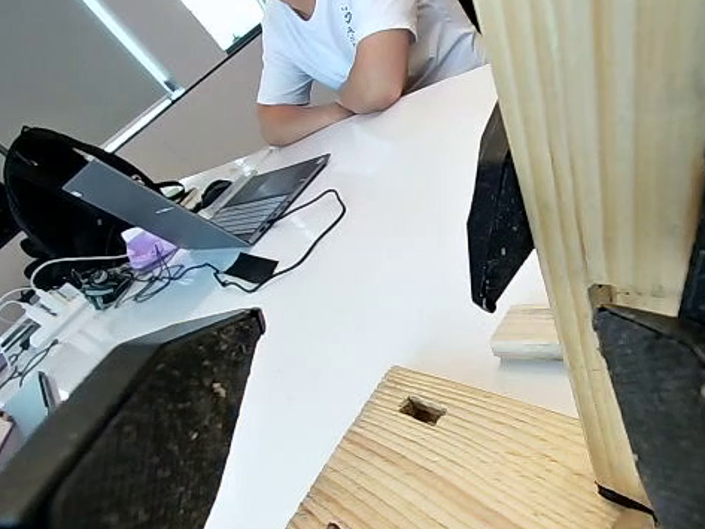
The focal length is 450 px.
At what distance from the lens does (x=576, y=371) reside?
130 millimetres

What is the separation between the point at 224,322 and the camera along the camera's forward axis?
0.295ft

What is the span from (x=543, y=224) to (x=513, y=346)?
0.607ft

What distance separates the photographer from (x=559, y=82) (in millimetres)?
85

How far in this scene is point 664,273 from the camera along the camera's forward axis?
95mm

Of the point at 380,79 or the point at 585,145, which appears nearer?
the point at 585,145

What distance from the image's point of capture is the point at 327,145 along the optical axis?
0.962m

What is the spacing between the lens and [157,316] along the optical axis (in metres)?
0.828

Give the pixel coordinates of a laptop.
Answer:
(225, 203)

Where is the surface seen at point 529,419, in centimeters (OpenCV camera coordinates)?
(8.7, 7.6, 20.8)

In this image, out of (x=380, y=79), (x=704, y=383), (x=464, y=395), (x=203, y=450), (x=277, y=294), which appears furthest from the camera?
(x=380, y=79)

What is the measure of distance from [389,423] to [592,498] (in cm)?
12.1

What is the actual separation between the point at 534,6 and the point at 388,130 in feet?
2.415

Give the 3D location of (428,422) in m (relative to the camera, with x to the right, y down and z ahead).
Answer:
(0.043, 0.091, 0.251)

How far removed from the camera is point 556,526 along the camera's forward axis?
16.6cm

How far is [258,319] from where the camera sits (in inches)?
4.09

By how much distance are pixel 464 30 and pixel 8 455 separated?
1116 millimetres

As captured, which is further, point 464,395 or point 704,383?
point 464,395
